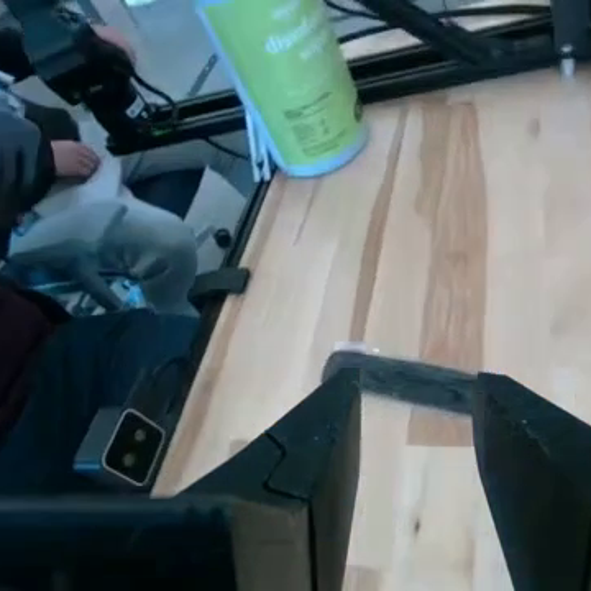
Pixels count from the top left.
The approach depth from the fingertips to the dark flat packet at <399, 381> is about 232 millimetres.
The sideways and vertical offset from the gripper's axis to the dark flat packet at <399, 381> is 12 millimetres to the right and 129 millimetres down.
